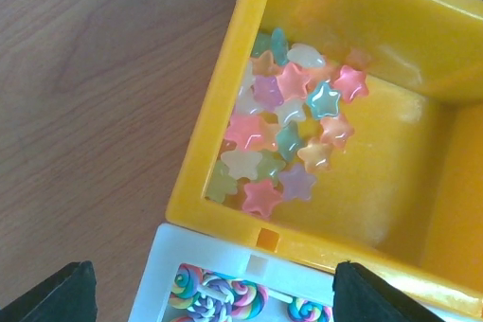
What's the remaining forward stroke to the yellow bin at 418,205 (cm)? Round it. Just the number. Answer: 11
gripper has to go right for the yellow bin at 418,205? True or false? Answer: true
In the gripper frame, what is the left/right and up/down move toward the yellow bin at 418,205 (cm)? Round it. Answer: right: 12, down: 5
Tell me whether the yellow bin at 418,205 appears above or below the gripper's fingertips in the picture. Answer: above
